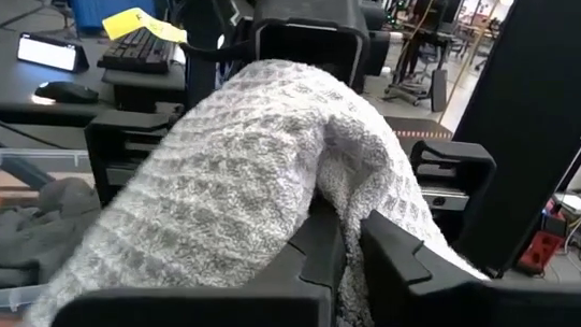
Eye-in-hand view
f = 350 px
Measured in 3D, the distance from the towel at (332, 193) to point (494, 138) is 1.87 meters.
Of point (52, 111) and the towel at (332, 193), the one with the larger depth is point (52, 111).
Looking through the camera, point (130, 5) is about 1.95 meters away.
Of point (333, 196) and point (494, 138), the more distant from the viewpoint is point (494, 138).
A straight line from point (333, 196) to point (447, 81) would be 5.06 meters long.
